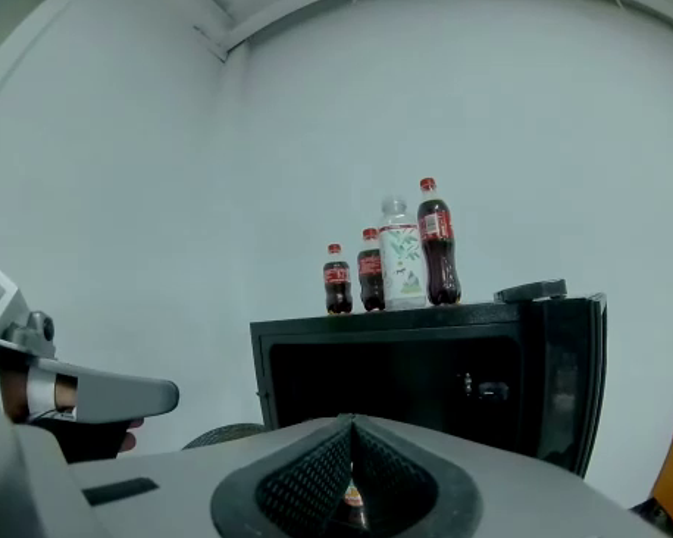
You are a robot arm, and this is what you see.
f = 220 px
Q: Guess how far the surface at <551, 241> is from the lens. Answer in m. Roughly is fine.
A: Roughly 0.47 metres.
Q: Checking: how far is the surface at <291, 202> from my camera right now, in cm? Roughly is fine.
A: Roughly 82 centimetres.
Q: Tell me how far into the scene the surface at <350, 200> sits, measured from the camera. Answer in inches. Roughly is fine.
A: Roughly 29 inches.
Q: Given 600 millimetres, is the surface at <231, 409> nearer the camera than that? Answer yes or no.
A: No.
